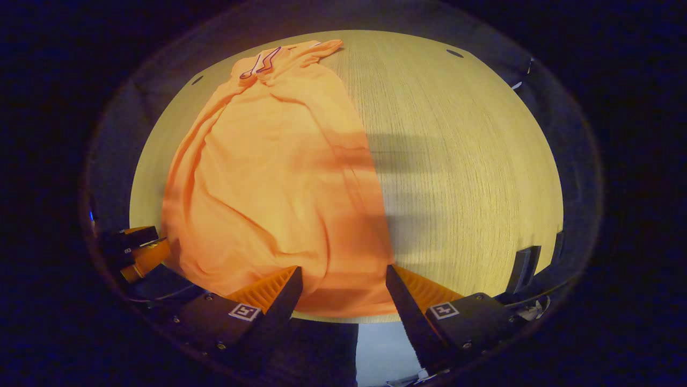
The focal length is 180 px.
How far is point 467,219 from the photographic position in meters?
0.133

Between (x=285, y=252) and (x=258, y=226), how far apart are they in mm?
39

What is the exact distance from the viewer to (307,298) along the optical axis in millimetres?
137

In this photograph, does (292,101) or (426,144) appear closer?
(426,144)

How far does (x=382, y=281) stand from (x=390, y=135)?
0.157m

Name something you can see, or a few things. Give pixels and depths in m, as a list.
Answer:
- table (461, 161): 0.144 m
- shirt (268, 177): 0.157 m

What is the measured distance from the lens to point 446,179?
0.143 metres

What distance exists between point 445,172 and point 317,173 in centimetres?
12.2

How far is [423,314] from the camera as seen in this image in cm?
6.7

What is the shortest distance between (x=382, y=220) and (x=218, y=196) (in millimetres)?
178

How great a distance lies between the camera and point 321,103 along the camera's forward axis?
16.5cm

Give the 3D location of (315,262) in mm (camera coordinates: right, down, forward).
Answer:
(-24, 64, 140)

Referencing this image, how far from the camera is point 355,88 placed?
0.177m

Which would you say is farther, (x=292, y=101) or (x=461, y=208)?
(x=292, y=101)

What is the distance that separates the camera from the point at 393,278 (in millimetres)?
119

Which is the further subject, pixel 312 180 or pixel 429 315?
pixel 312 180

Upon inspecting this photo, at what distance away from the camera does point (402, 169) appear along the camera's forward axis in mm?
150

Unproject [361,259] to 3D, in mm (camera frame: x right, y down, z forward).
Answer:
(15, 59, 138)
